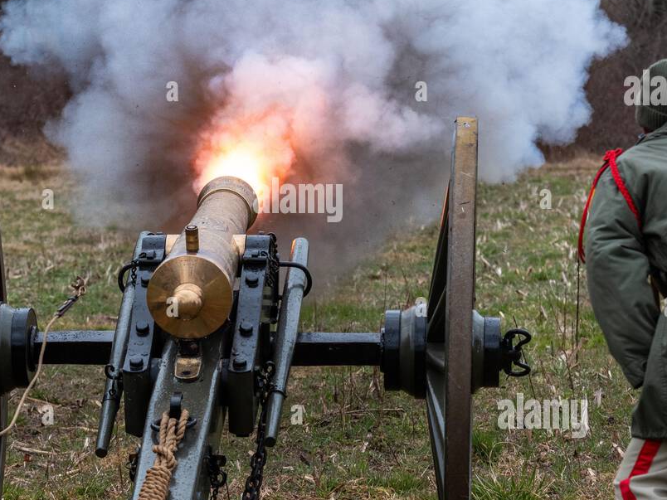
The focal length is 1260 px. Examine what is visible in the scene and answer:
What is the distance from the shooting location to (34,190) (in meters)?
17.2

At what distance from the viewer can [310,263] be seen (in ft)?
27.9

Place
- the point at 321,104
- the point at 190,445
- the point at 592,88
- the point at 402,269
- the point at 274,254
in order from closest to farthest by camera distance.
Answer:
the point at 190,445 < the point at 274,254 < the point at 321,104 < the point at 402,269 < the point at 592,88

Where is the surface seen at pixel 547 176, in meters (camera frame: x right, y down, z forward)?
(2.92, -1.01, 17.27)

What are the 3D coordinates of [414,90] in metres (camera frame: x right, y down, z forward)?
(0.47, -0.94, 7.40)

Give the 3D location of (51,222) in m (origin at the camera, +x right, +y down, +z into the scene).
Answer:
(-3.17, -0.31, 14.09)

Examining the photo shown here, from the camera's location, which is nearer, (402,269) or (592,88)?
(402,269)

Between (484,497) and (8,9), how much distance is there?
421 cm

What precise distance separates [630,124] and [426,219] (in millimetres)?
12699

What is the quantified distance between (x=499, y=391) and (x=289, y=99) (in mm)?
2018

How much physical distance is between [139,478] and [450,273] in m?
1.12

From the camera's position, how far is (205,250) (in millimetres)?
4345

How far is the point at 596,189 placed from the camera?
4122 mm

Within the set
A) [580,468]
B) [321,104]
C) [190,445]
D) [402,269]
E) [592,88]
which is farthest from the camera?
[592,88]

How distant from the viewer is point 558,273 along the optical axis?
10120mm

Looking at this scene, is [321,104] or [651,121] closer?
[651,121]

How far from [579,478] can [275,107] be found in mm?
2695

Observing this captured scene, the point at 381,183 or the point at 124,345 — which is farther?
the point at 381,183

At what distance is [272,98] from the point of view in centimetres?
709

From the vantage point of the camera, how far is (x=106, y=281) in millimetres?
10446

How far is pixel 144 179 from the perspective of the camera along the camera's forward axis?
7923 mm

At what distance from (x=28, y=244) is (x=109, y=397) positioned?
862cm

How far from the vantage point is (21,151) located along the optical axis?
20.4 metres
